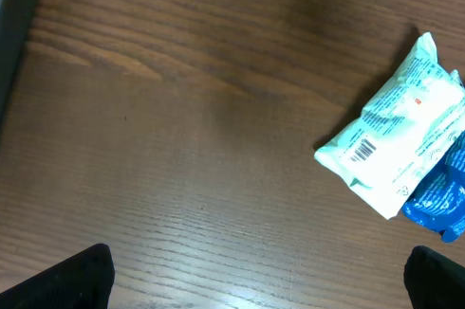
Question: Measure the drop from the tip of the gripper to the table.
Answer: 0.167 m.

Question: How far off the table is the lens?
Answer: 0.263 m.

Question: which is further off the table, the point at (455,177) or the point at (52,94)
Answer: The point at (455,177).

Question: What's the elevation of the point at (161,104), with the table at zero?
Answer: 0.000 m.

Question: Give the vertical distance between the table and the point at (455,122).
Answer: 0.039 m.

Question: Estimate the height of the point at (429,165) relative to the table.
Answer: 0.030 m.

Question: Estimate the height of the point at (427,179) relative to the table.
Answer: 0.021 m.

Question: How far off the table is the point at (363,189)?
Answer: 0.017 m.

